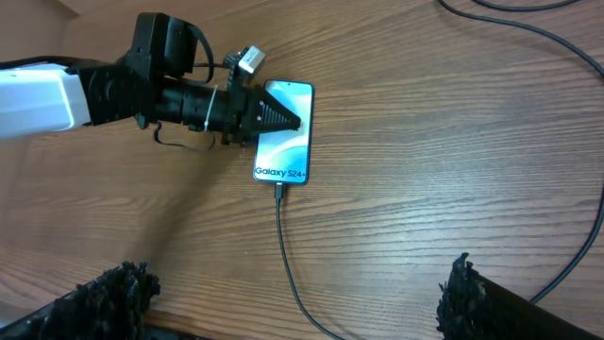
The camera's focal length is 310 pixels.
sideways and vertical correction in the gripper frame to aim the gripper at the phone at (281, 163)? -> Left: 2.8 cm, then down: 10.5 cm.
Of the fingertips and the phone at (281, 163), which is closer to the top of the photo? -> The phone at (281, 163).
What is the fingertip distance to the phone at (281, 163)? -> 34.8 cm.
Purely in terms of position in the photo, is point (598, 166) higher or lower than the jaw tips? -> Higher.
